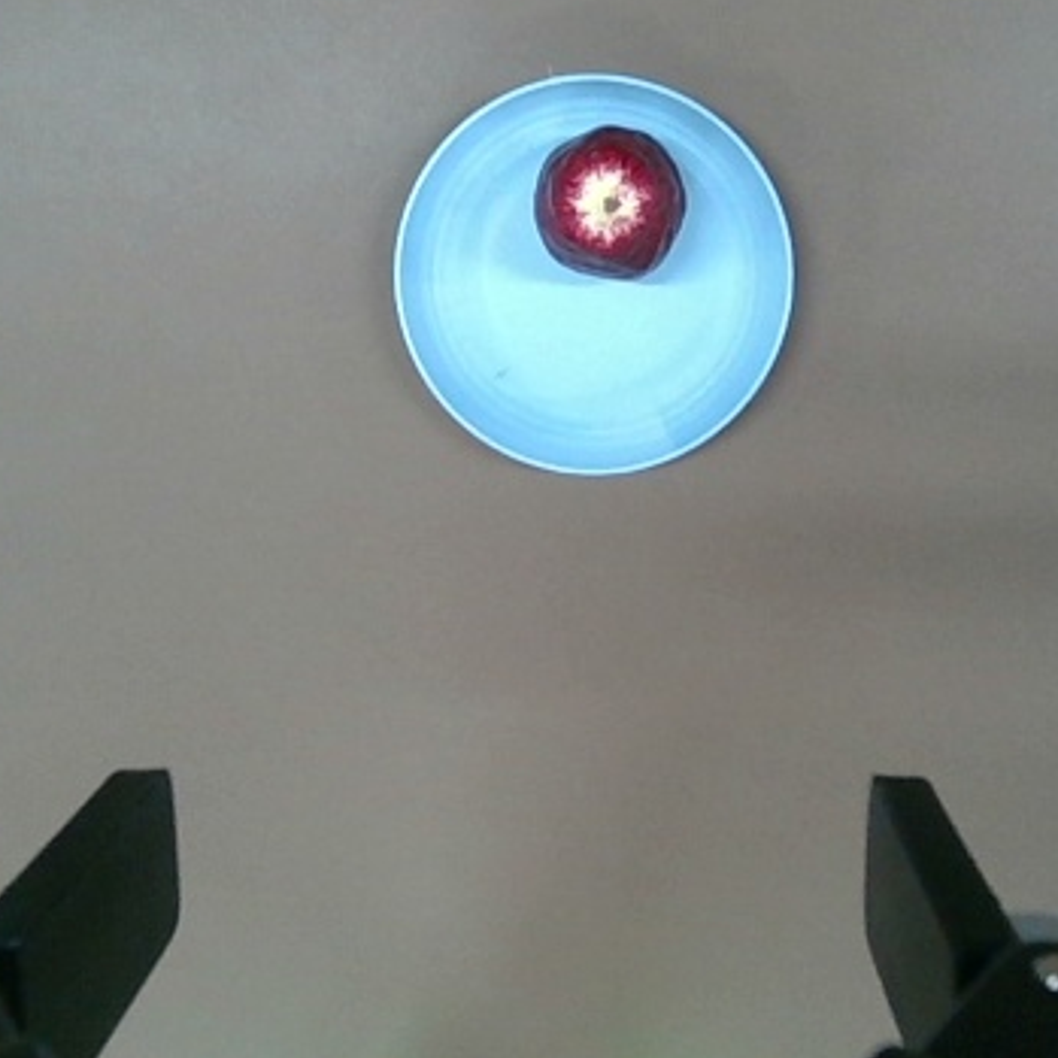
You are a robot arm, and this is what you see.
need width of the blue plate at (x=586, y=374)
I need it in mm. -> The blue plate at (x=586, y=374): about 202 mm.
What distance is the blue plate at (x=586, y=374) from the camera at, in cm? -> Somewhere near 61.5 cm.
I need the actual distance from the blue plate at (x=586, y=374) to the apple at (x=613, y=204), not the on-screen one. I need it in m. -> 0.119 m
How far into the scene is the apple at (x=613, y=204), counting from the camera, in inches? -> Somewhere near 20.5 in.
